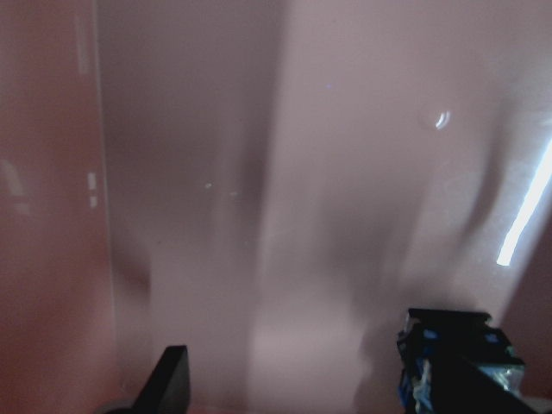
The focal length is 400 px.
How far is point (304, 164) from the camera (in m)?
0.14
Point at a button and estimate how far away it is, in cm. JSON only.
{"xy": [462, 359], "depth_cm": 12.7}
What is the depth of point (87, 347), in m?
0.16
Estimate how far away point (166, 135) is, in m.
0.14
